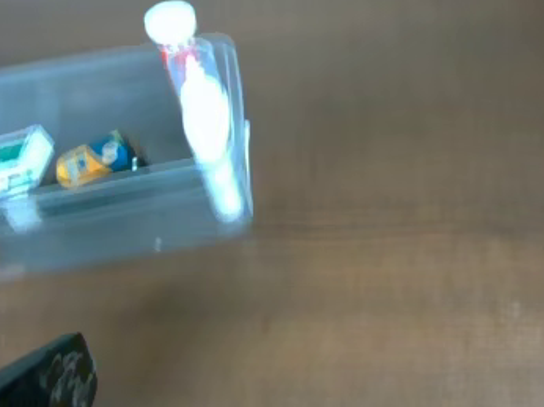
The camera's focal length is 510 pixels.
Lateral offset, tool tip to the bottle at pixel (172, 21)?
4.5 inches to the left
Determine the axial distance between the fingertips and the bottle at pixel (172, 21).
11.4 inches
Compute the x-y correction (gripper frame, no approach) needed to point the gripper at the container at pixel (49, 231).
8.0 inches to the left; 4.4 inches down
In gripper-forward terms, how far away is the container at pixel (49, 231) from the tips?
9.2 inches
